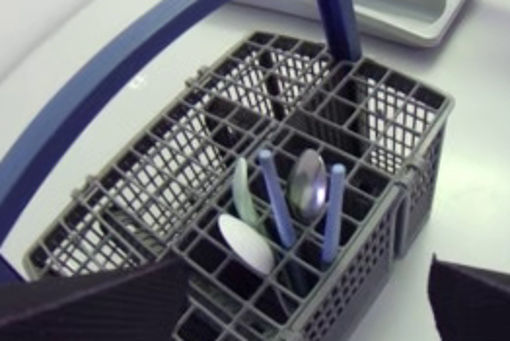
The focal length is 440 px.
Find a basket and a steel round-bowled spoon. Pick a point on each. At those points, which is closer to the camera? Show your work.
Basket: at (337, 119), depth ≈ 24.8 cm
Steel round-bowled spoon: at (306, 182), depth ≈ 19.0 cm
Compare the depths: 19.0 < 24.8
Closer: steel round-bowled spoon
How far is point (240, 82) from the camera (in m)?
0.258
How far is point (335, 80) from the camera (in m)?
0.258
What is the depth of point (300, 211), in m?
0.193
